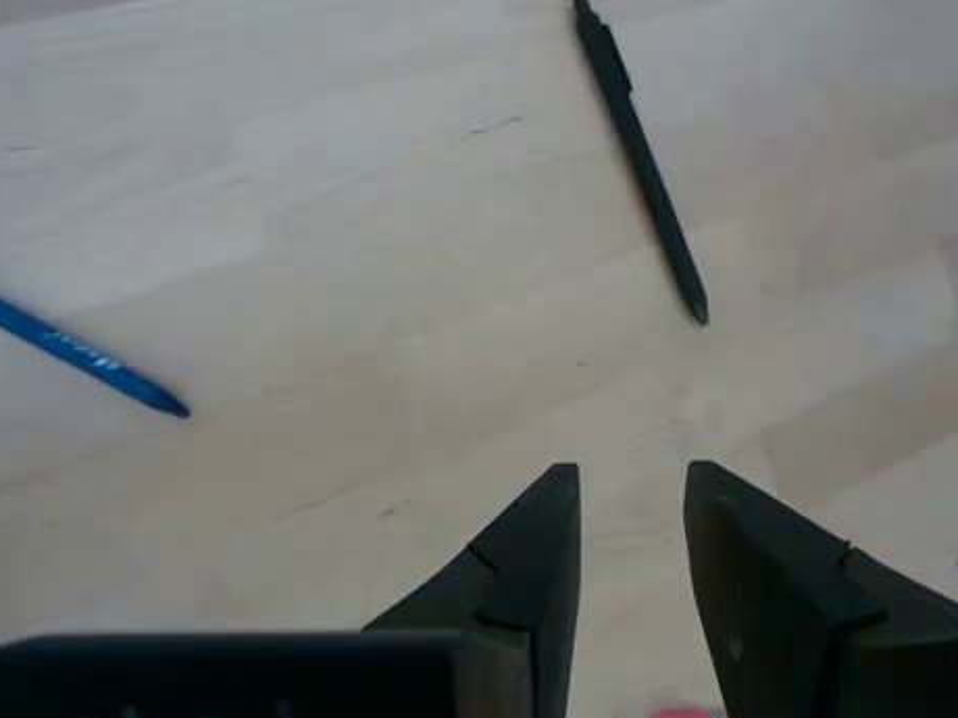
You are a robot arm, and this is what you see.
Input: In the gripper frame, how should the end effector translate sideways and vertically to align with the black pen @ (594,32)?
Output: right 0.1 cm / up 9.6 cm
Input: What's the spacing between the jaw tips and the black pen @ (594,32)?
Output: 23.4 cm
